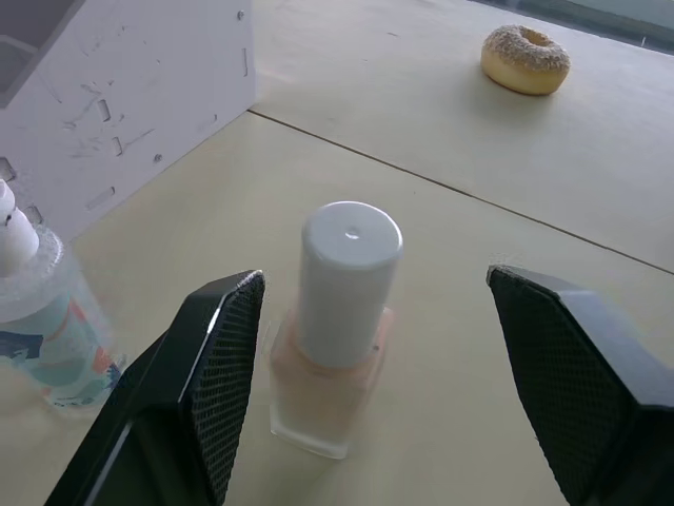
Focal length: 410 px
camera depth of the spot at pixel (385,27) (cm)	46.7
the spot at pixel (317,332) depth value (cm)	11.0
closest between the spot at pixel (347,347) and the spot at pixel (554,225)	spot at pixel (347,347)
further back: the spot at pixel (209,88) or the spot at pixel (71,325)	spot at pixel (209,88)
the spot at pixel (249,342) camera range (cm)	9.3
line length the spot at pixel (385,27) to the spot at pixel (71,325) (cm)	45.7
